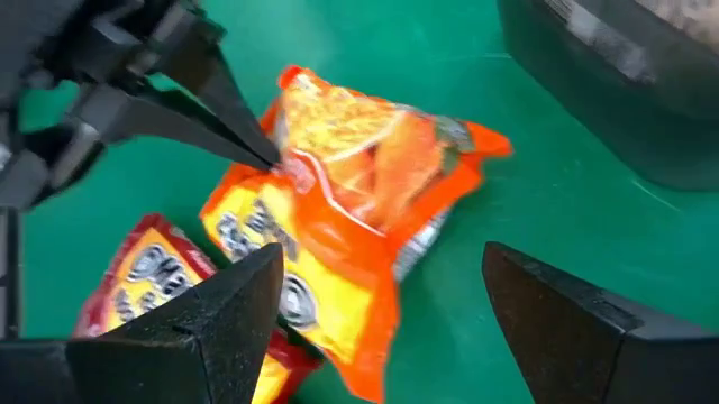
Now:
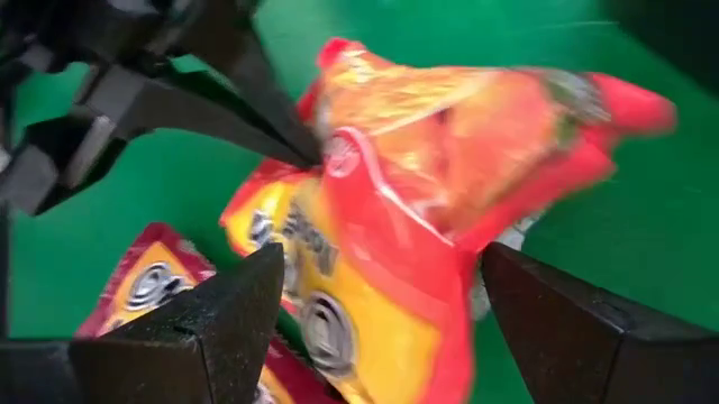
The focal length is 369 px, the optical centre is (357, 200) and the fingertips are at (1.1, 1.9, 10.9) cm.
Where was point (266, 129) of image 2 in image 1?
[233, 138]
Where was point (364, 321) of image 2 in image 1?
[322, 292]
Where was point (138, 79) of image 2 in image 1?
[122, 95]
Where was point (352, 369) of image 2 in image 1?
[315, 324]
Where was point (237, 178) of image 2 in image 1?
[214, 177]
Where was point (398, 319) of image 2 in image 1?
[345, 290]
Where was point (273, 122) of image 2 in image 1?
[238, 133]
